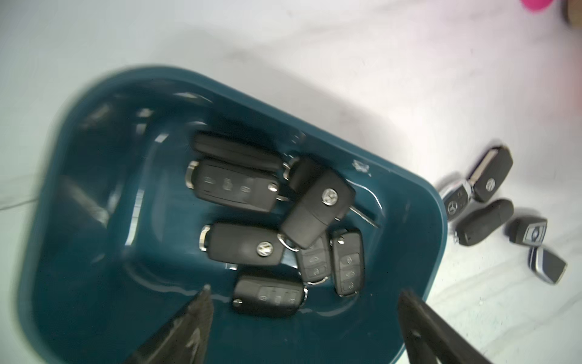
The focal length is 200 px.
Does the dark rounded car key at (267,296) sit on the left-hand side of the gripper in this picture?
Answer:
yes
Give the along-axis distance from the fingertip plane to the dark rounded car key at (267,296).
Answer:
Around 2.1 inches forward.
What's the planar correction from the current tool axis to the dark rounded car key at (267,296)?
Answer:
Move 1.1 inches left and 2.8 inches down.
